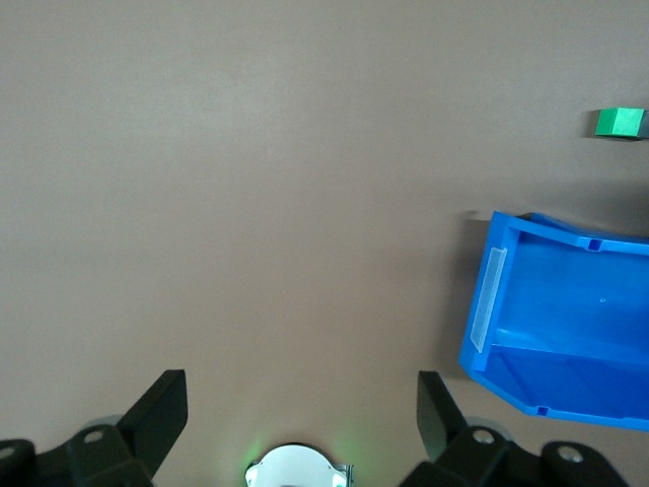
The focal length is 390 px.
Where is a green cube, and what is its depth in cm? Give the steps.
Location: (619, 122)
Opposite edges: (619, 136), (620, 108)
Size in the image = √((620 - 619)² + (136 - 108)²) = 28 px
True size ≈ 3.5 cm
Depth = focal length × true size / size in the image = 390 × 3.5 / 28 = 48.8 cm
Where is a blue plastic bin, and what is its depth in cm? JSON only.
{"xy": [558, 335], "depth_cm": 62.9}
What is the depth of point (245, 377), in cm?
69.1
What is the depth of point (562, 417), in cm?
51.0
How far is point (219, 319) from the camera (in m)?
0.663
